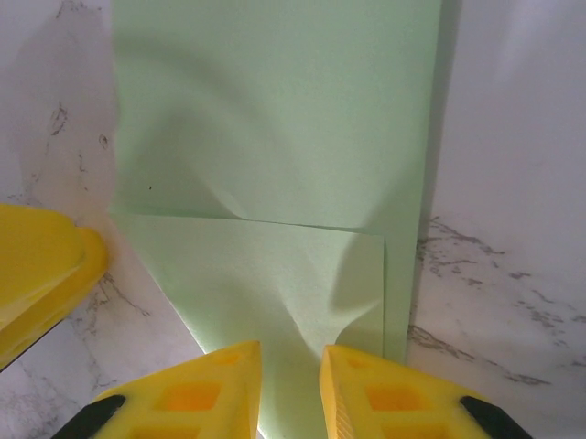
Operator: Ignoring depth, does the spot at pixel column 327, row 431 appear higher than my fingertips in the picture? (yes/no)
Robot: no
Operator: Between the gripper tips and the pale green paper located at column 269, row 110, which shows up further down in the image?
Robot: the gripper tips
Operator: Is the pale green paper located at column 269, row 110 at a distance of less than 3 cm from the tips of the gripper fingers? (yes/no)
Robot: no
